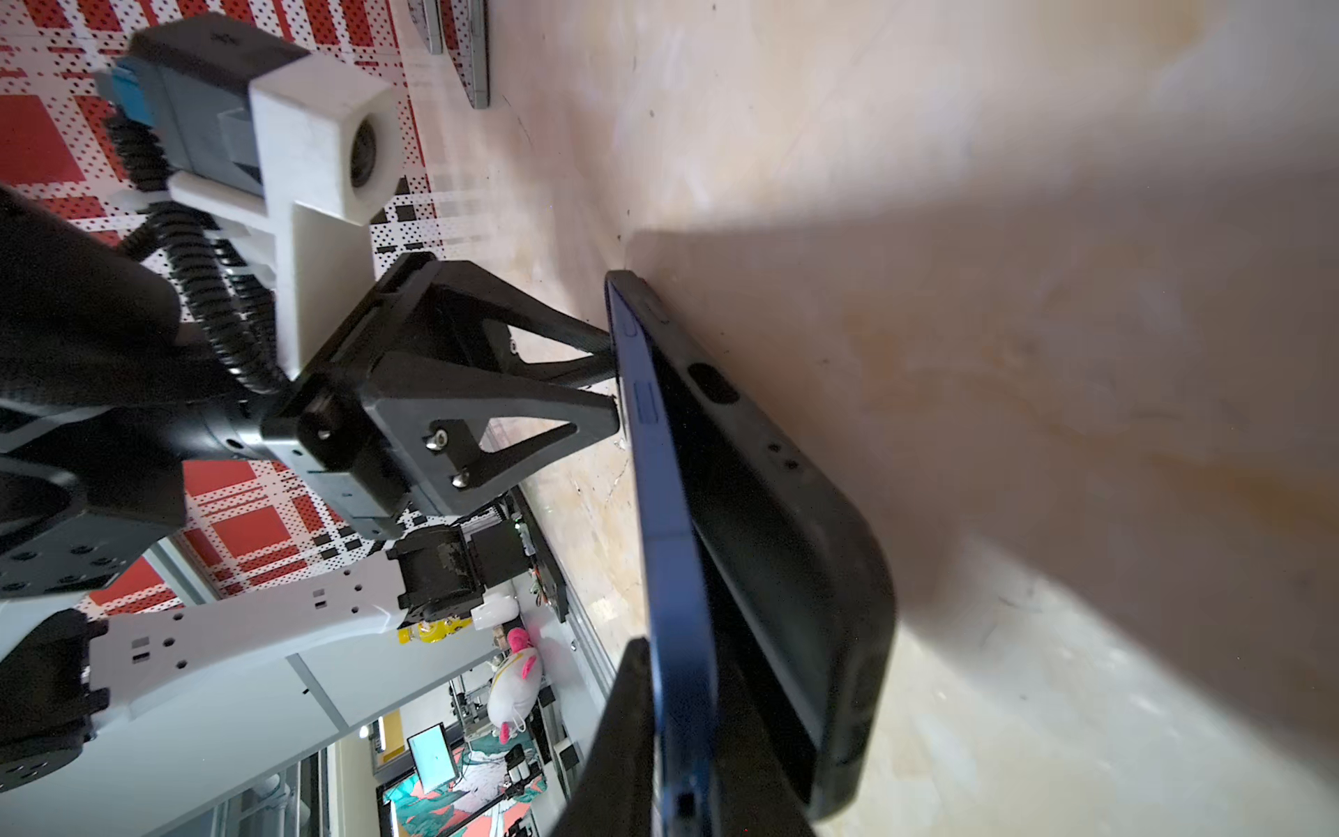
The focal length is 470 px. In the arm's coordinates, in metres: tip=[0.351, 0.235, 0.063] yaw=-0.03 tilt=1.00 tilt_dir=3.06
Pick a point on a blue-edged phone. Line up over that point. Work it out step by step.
Blue-edged phone: at (685, 699)
Going straight down, the gripper lands at: (850, 565)
Error right in the image ≈ 0.021 m (measured in the arm's xy plane; from this camera angle, the point appears left of the landing spot)
Error up in the image ≈ 0.027 m (measured in the arm's xy plane; from this camera angle, the point appears below the landing spot)
Image right, in the arm's axes = (cos(yaw), sin(yaw)) = (cos(-0.03), sin(-0.03)) = (1.000, -0.030)
Image up, in the arm's axes = (-sin(yaw), cos(yaw)) = (0.030, 1.000)
Move = error right · image right + error up · image up = 0.021 · (1.000, -0.030) + 0.027 · (0.030, 1.000) = (0.022, 0.026) m
Goal = tip + move = (0.351, 0.235) + (0.022, 0.026) = (0.373, 0.261) m
Length of the move = √(0.022² + 0.026²) = 0.034 m
Lined up before the move (within 0.02 m)? 0.034 ≥ 0.02, so no
